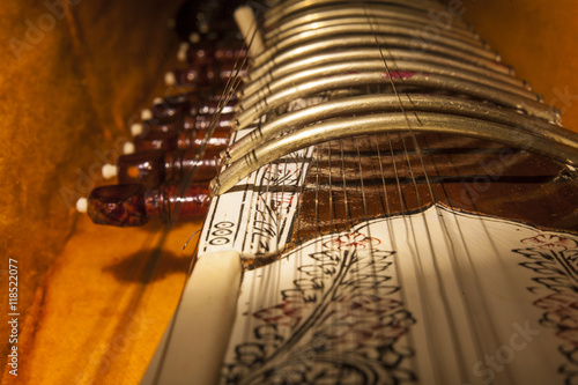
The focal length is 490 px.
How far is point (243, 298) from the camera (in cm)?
20.4
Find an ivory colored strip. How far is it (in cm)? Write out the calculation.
Pixel: (200, 325)
Endpoints: (175, 384), (231, 251)
Size in the image = √((231 - 175)² + (384 - 251)²) = 144 px
Physical size ≈ 5.5 cm
Distance = focal length × physical size / size in the image = 490 × 5.5 / 144 = 18.7 cm
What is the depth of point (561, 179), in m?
0.262
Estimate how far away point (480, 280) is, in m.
0.202
